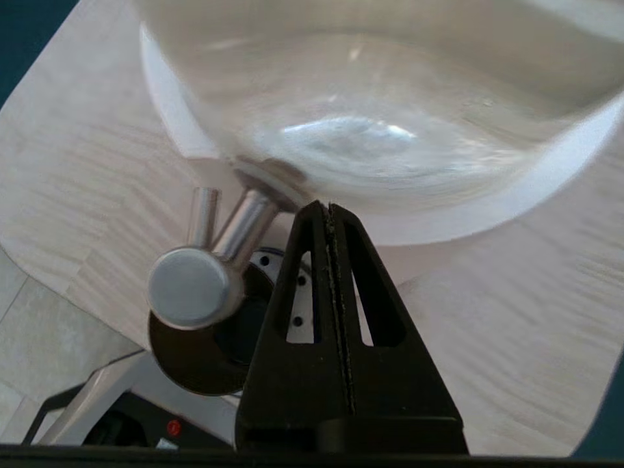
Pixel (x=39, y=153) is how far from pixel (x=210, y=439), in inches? Close to 24.6 inches.
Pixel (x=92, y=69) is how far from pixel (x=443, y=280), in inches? Close to 16.7 inches.
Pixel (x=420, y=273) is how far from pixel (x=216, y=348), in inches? Close to 8.4 inches.
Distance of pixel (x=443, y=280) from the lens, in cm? I'd estimate 37.1 centimetres.
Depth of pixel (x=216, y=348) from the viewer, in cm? Maybe 21.6 centimetres.
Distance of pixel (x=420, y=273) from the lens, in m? The camera is 0.373 metres from pixel (x=420, y=273).
